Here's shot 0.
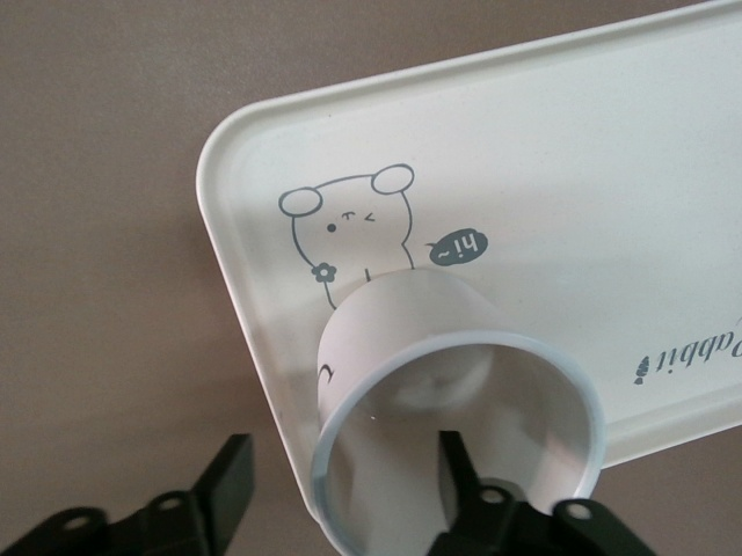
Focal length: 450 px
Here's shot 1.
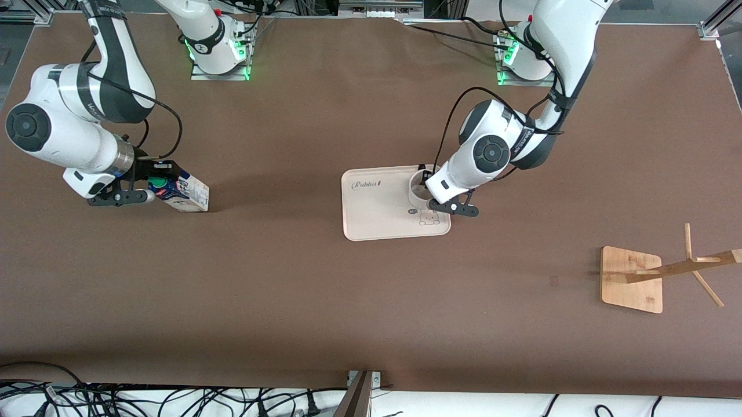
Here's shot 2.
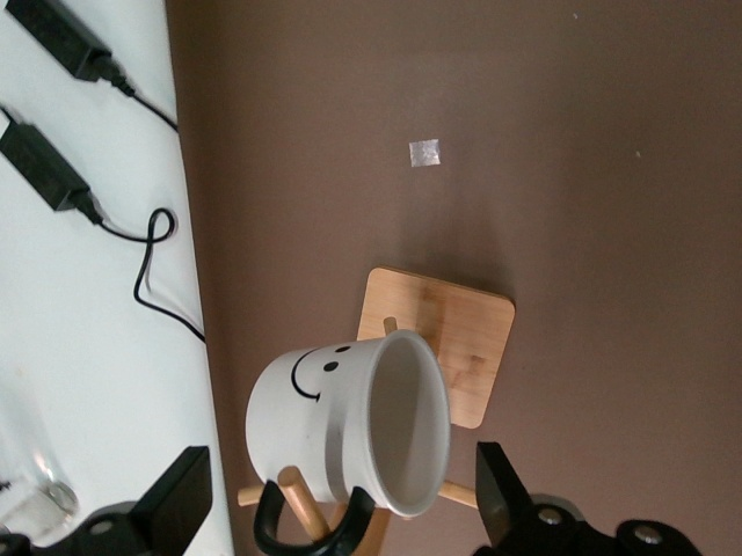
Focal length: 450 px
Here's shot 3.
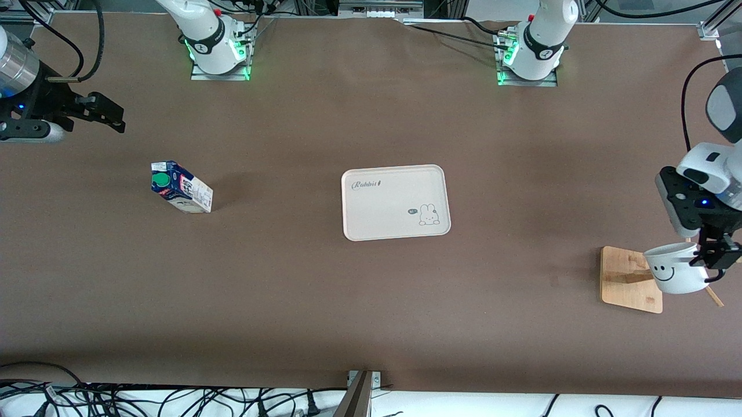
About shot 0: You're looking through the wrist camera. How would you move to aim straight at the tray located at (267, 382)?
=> Left by 0.039 m, up by 0.012 m
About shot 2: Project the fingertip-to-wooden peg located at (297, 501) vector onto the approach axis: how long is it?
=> Roughly 0.016 m
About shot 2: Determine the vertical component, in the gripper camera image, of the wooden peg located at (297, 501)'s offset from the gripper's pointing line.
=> Down by 0.029 m
